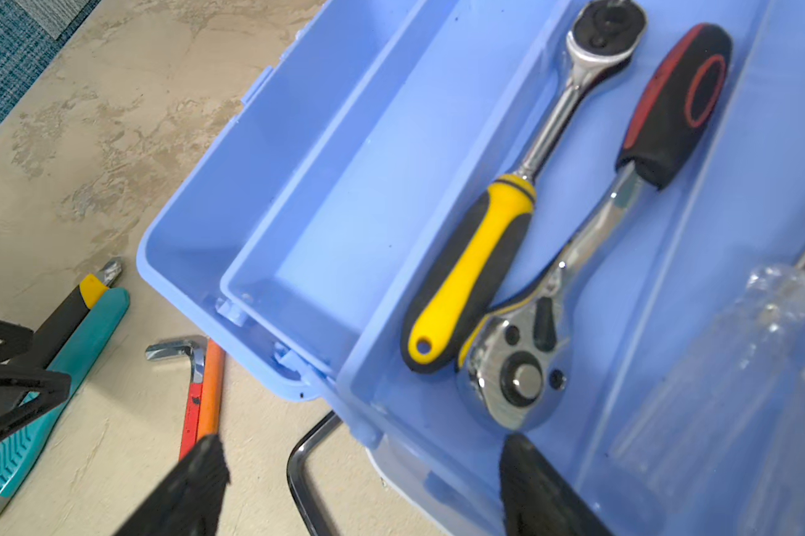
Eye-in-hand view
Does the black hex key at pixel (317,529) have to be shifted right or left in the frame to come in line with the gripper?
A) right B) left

A) right

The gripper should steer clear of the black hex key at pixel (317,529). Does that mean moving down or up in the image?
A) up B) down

A) up

